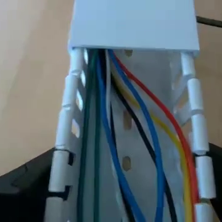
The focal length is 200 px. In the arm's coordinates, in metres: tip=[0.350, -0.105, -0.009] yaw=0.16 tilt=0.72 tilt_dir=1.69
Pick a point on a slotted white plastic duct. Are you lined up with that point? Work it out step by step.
Slotted white plastic duct: pixel (157, 75)
Spot straight below the gripper: (134, 150)
Gap right in the picture ≈ 0.016 m
Gap up in the picture ≈ 0.048 m
Picture right, in the arm's axes = (cos(yaw), sin(yaw)) = (cos(0.16), sin(0.16)) = (0.987, 0.159)
Picture up, in the arm's axes = (-sin(yaw), cos(yaw)) = (-0.159, 0.987)
Move = gap right × picture right + gap up × picture up = 0.016 × (0.987, 0.159) + 0.048 × (-0.159, 0.987) = (0.008, 0.050) m
New position = tip + move = (0.350, -0.105) + (0.008, 0.050) = (0.358, -0.055) m
Length of the move = √(0.008² + 0.050²) = 0.051 m
Lined up (within 0.02 m)? 0.051 ≥ 0.02, so no
